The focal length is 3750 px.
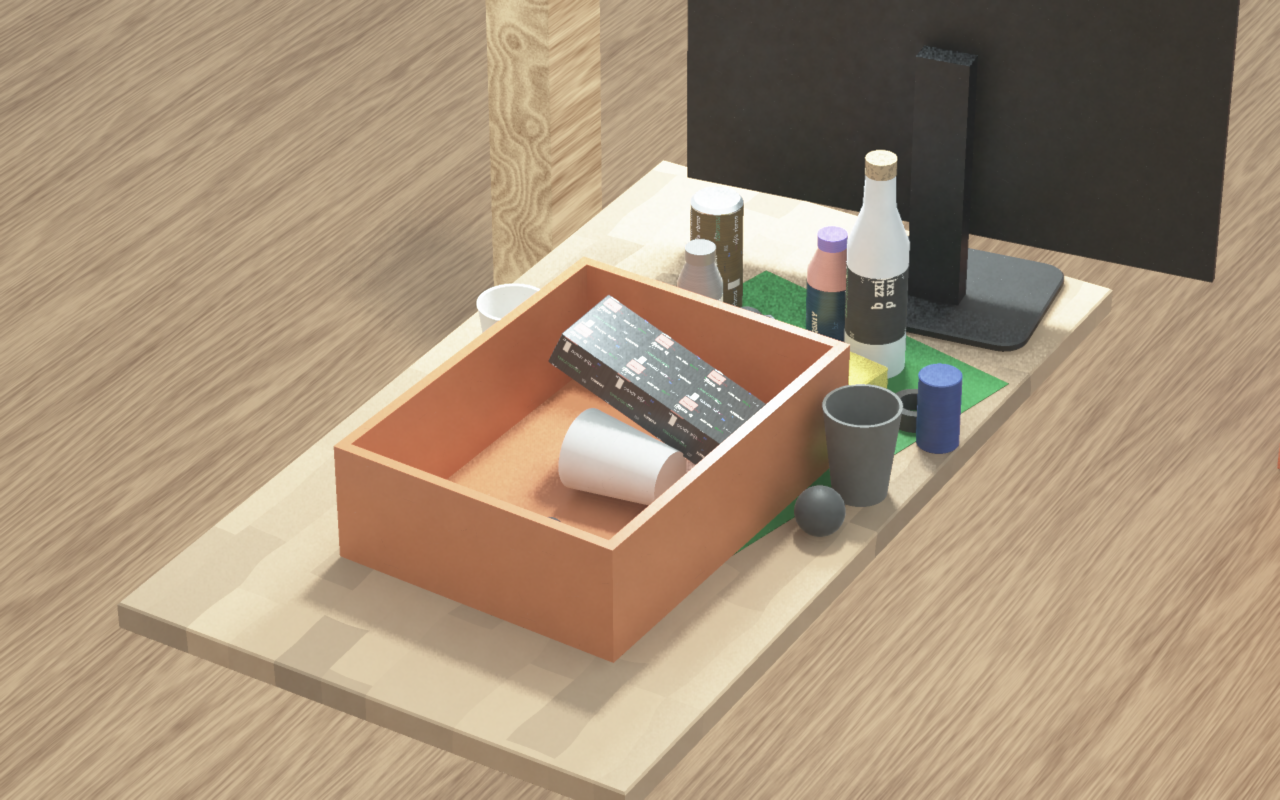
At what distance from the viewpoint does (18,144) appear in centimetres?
596.9

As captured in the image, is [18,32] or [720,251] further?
[18,32]

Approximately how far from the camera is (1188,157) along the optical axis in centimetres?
361.1

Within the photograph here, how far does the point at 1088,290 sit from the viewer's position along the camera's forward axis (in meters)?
3.815

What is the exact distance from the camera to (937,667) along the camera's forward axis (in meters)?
4.786

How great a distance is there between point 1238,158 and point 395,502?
9.381 feet

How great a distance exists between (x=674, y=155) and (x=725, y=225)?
7.371 ft

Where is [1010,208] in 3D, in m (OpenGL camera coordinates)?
(0.367, 0.190, -3.719)

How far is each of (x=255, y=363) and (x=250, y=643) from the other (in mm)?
2128

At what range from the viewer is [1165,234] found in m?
3.664

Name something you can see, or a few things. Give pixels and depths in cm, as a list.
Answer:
- bottle [827,284]: 366.0 cm

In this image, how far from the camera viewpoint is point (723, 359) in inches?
141.01

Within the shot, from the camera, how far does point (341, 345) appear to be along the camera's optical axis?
17.885 ft

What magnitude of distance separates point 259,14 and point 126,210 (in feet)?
2.249

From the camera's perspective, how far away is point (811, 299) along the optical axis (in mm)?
3680

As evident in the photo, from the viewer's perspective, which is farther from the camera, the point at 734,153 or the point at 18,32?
the point at 18,32

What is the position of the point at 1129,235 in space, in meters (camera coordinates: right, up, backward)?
(0.481, 0.161, -3.681)

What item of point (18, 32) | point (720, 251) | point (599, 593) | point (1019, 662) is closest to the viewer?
point (599, 593)
